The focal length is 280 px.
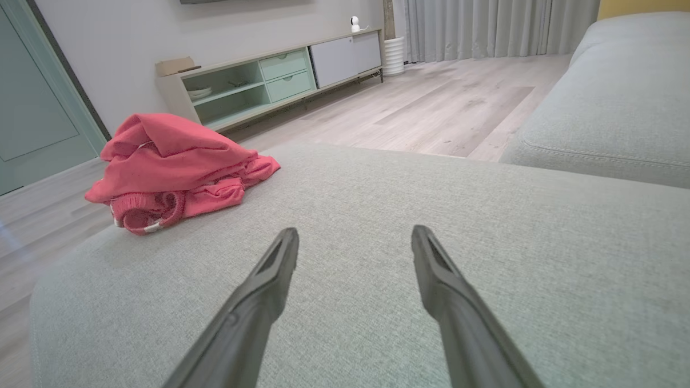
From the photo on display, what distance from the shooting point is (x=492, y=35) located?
3.070 metres

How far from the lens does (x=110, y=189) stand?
1.075 feet

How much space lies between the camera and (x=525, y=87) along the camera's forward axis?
1919 millimetres

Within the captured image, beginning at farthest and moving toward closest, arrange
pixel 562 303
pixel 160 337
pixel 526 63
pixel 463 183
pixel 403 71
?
pixel 403 71
pixel 526 63
pixel 463 183
pixel 160 337
pixel 562 303

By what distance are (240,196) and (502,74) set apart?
8.762ft

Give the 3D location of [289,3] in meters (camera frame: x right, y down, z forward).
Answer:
(-0.456, -1.567, 2.414)

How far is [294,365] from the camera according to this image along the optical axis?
0.538 ft

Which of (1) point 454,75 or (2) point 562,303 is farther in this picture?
(1) point 454,75

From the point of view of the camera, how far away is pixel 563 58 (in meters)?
2.521

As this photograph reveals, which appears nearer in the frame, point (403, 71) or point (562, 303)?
point (562, 303)

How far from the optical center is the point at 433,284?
0.079 meters

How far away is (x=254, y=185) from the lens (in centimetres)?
41.3

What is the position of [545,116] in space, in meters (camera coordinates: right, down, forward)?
(0.376, -0.146, 0.525)

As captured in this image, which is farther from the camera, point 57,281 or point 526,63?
point 526,63

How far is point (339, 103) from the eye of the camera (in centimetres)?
254.4

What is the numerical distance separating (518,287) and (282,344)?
156mm

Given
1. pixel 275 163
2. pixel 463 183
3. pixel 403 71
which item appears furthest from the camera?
pixel 403 71

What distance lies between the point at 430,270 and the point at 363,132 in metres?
1.695

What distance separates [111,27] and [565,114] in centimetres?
224.9

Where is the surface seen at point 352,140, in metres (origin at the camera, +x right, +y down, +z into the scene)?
(0.043, -0.305, 1.635)

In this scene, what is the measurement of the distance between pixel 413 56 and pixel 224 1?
2.462 m

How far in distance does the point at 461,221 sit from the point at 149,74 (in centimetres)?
222.6

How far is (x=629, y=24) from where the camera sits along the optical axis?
131.5cm
